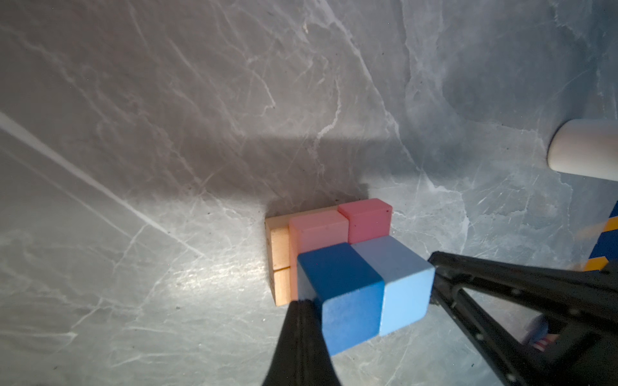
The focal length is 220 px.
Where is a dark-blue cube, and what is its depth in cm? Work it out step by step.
Location: (340, 282)
Edges: (316, 307), (377, 273)
Apparent span = √((377 − 316)² + (307 − 273)²) = 70 px
Physical span ≈ 3.1 cm
Depth = focal length × physical span / apparent span = 220 × 3.1 / 70 = 9.7 cm
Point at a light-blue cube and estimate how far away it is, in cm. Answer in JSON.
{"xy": [404, 270], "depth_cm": 10.1}
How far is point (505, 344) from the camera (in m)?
0.101
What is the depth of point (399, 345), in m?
0.229
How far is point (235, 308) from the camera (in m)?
0.140
